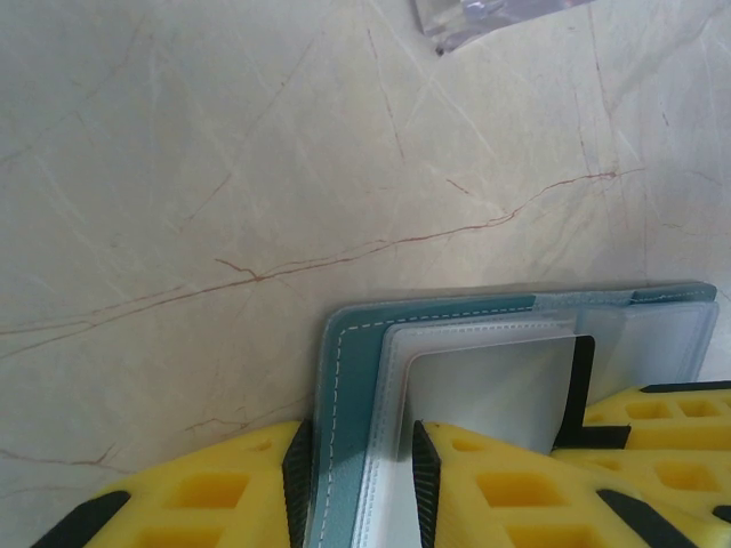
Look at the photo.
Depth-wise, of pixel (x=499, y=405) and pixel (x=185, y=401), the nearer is pixel (x=185, y=401).
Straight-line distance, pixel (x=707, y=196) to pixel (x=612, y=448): 9.1cm.
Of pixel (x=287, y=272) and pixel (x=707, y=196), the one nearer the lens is pixel (x=287, y=272).
